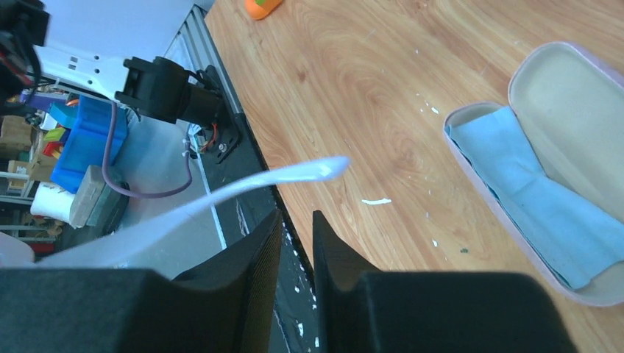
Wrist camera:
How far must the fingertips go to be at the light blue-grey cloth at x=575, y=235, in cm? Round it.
Estimated at 20 cm.
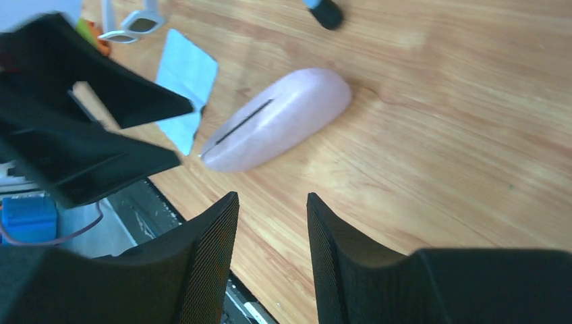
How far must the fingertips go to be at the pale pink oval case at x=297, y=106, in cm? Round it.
Estimated at 9 cm.
